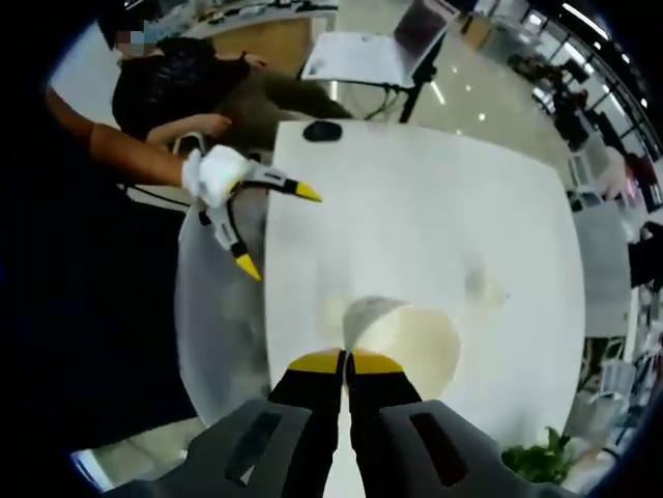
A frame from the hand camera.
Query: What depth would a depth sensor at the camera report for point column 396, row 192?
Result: Somewhere near 487 millimeters.
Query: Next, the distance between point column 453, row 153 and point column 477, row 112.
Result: I'd say 2323 millimeters.
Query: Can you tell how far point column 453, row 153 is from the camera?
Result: Depth: 534 millimeters.
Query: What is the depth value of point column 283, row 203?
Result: Looks like 461 millimeters.
